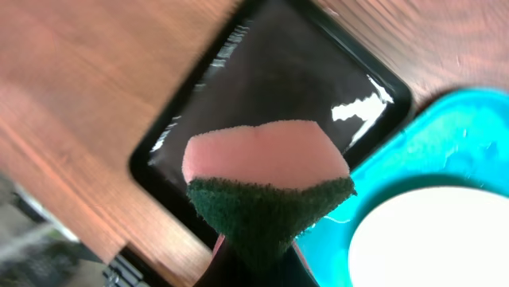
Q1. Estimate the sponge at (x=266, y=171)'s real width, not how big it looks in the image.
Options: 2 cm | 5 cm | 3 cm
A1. 5 cm

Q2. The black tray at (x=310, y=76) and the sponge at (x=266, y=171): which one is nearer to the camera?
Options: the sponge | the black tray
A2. the sponge

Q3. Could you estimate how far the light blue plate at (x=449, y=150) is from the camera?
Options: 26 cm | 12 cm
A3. 26 cm

